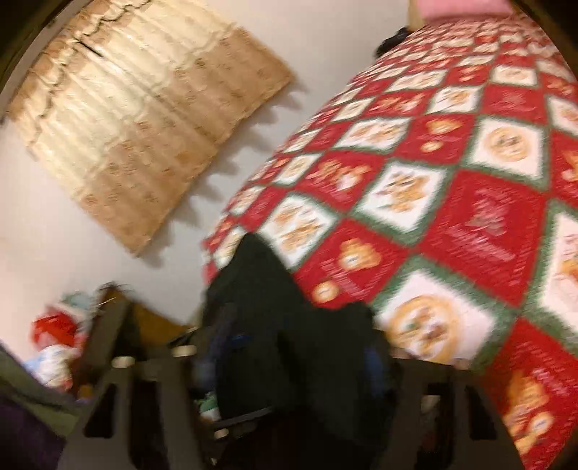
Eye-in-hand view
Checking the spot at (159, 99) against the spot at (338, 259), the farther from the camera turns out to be the spot at (159, 99).
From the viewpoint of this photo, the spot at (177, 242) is one hundred thirty centimetres away.
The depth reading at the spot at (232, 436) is eleven centimetres.
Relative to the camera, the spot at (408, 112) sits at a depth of twenty-five centimetres.
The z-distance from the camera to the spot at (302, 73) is one hundred seventeen centimetres.
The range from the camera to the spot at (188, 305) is one hundred forty-eight centimetres.
